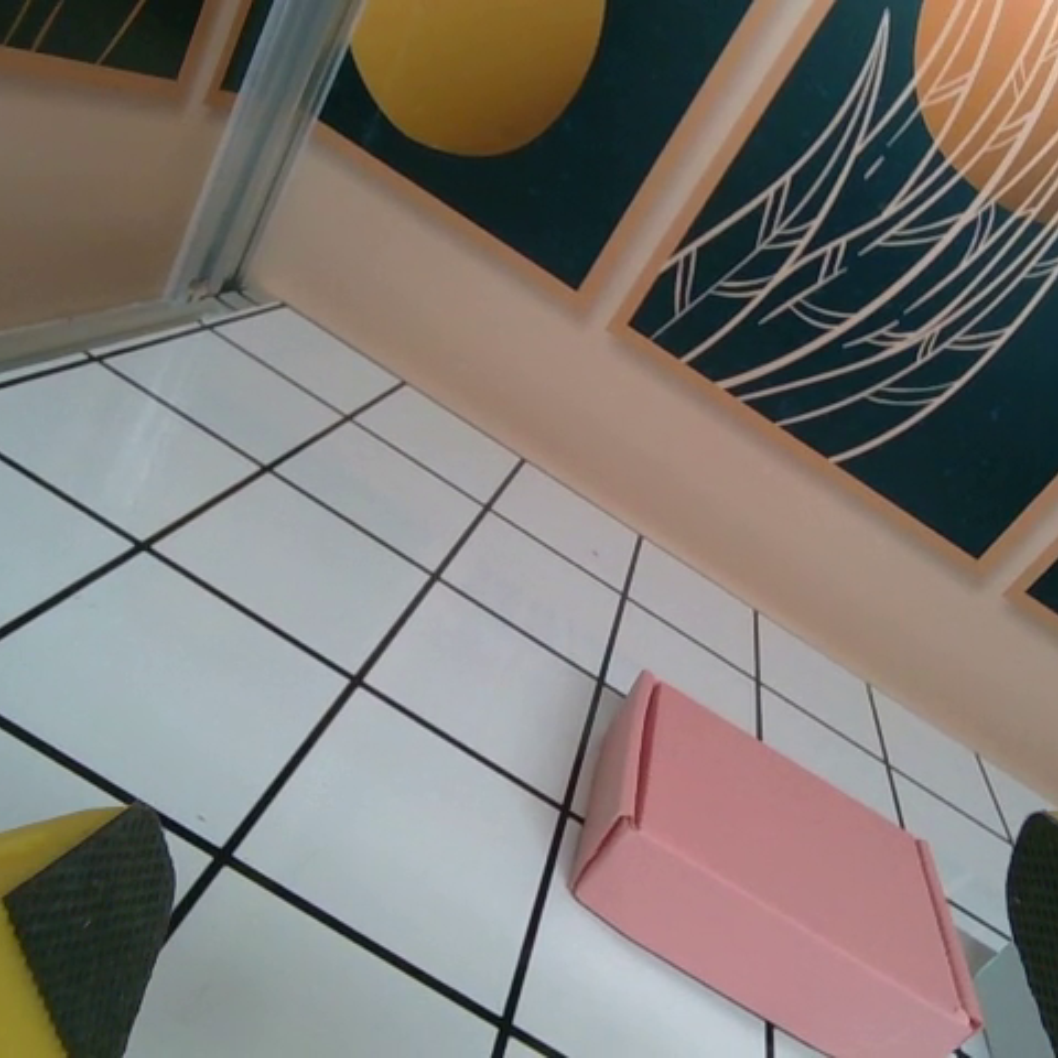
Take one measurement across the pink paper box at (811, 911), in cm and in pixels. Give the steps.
Actual span ~ 16.5 cm
Edge pixels: (594, 777), (980, 1017)
Span in the image = sqrt((980 - 594)**2 + (1017 - 777)**2) = 455 px
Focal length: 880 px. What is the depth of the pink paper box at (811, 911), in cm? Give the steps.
Depth = focal length * actual span / span in the image = 880 * 16.5 / 455 = 31.9 cm
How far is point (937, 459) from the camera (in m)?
0.613
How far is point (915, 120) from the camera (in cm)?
54.0
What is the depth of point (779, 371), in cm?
61.0
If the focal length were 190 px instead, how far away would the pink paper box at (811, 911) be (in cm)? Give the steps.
Depth = focal length * actual span / span in the image = 190 * 16.5 / 455 = 6.9 cm
